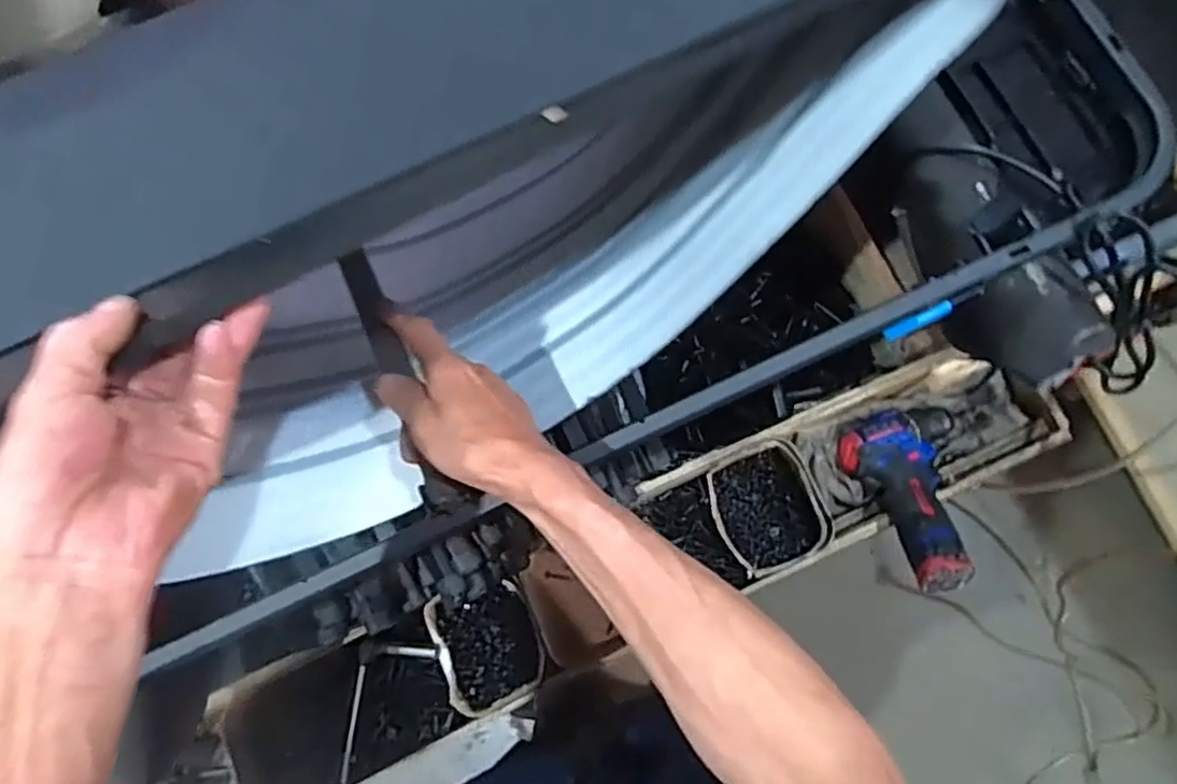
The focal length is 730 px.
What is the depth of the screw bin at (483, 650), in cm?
74.0
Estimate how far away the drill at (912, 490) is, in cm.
78.7
